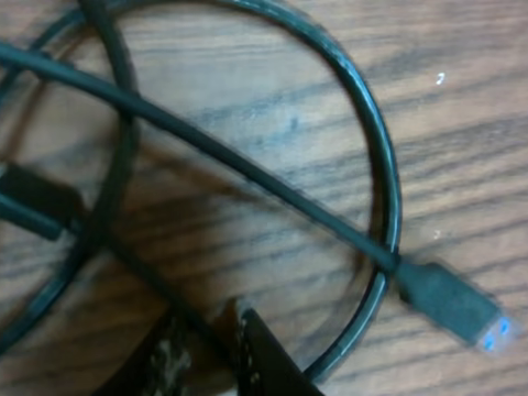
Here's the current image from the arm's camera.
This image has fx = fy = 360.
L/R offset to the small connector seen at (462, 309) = 6.4cm to the right.
